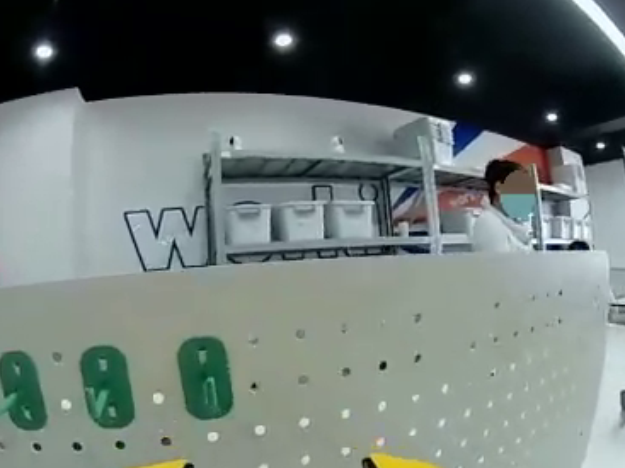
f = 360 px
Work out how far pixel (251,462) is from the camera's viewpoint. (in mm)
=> That's 166 millimetres.
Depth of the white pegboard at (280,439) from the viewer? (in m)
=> Depth: 0.17 metres.
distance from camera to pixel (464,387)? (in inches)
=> Pixel (464,387) sits about 9 inches away.
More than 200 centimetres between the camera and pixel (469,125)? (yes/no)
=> Yes
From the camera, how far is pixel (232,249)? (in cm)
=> 202 centimetres.
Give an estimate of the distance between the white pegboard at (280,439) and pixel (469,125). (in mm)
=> Around 4166 millimetres.
